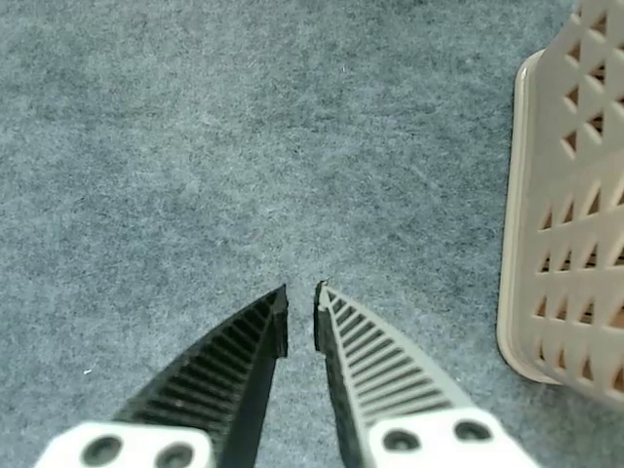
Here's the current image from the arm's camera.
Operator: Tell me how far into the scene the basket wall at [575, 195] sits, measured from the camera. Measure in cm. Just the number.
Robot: 13.7
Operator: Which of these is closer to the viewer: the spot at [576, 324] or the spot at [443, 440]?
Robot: spot at [443, 440]
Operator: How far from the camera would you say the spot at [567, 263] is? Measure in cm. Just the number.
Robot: 13.9
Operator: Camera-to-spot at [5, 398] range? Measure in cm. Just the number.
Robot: 20.1
